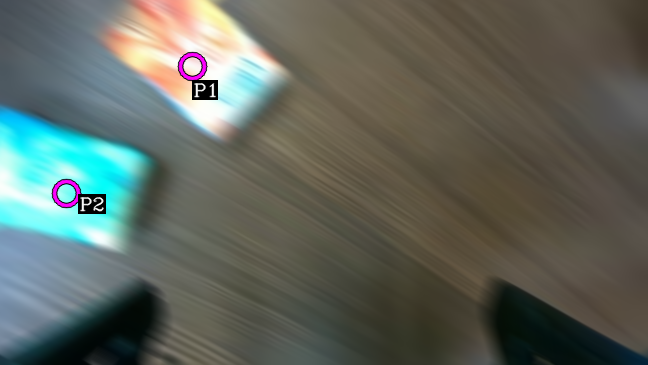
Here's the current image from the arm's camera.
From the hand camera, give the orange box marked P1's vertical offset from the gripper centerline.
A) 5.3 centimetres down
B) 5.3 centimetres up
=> B
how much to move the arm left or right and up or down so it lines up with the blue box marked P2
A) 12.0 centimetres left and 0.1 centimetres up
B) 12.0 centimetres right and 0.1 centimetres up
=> A
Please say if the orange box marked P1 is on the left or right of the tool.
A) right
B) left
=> B
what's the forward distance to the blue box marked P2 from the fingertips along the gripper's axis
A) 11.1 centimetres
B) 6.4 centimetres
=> B
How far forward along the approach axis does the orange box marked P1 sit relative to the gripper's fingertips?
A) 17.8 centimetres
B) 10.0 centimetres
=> B
